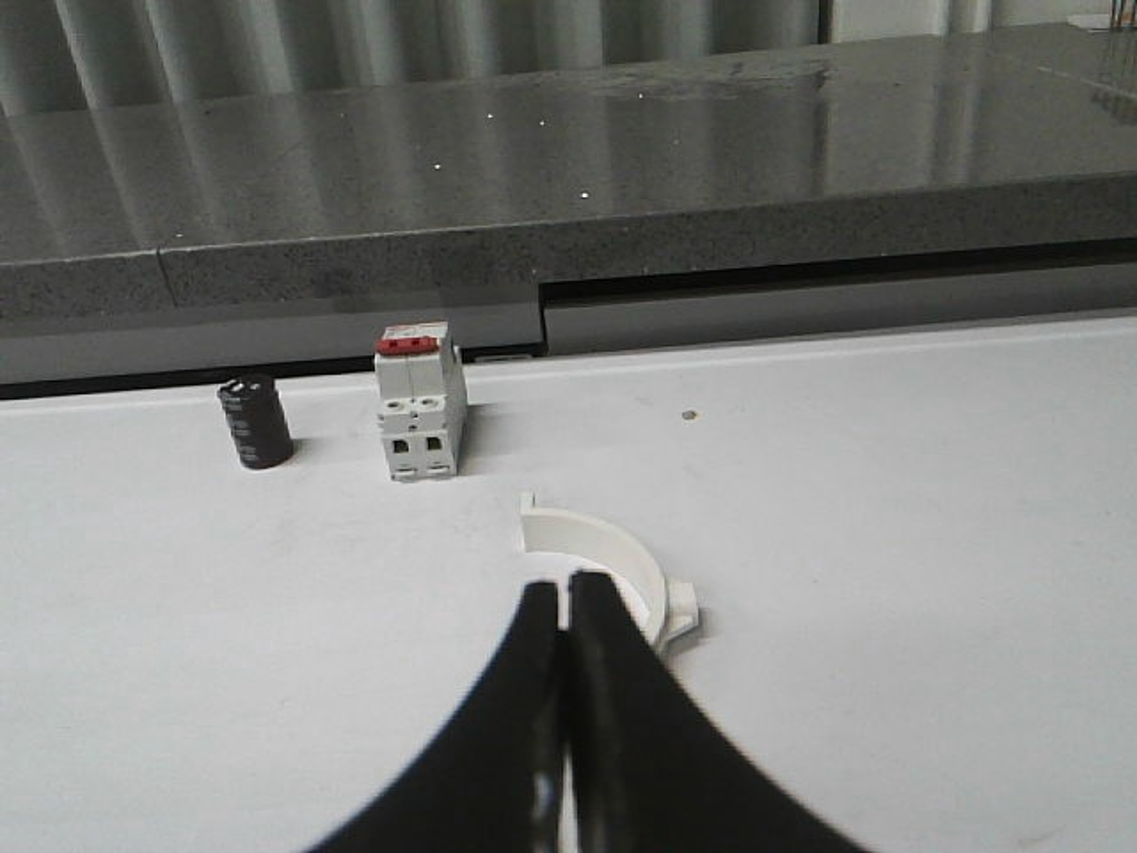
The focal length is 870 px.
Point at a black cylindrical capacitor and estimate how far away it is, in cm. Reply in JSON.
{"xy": [256, 422], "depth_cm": 48.2}
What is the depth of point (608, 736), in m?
0.077
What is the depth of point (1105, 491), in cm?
41.1
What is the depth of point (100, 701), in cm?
35.1
